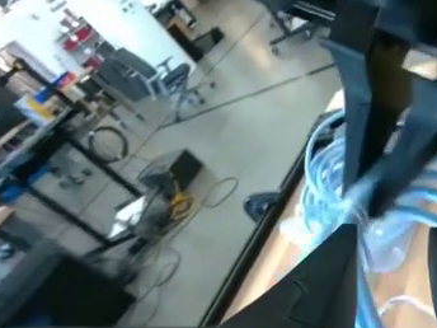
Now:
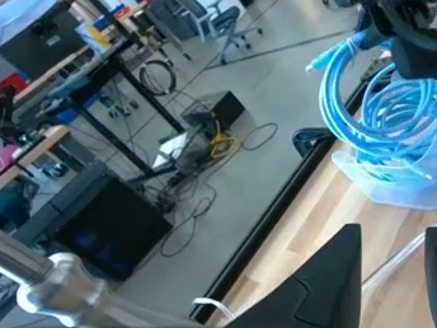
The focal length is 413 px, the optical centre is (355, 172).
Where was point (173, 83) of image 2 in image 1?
[125, 147]
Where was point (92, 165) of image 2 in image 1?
[40, 245]
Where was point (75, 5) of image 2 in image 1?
[13, 80]
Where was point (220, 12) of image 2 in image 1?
[170, 70]
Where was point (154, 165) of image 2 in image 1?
[111, 235]
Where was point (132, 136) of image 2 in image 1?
[85, 207]
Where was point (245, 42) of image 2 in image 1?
[199, 97]
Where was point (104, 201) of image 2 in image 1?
[56, 282]
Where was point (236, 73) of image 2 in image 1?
[192, 129]
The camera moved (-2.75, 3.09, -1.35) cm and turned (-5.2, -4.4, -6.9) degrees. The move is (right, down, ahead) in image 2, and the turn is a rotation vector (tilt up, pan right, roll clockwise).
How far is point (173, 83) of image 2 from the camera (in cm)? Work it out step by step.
In image 1: (125, 147)
Lens distortion: small
Without the rotation = (125, 147) rotated by (5.2, 4.4, 6.9) degrees = (169, 86)
Disparity in x = 169 − 173 = -4 px, too small to triangulate
Depth ≈ 354.1 cm
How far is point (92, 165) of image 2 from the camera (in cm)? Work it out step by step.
In image 1: (40, 245)
Lens distortion: small
Without the rotation = (40, 245) rotated by (5.2, 4.4, 6.9) degrees = (86, 170)
Disparity in x = 86 − 92 = -6 px, too small to triangulate
Depth ≈ 272.2 cm
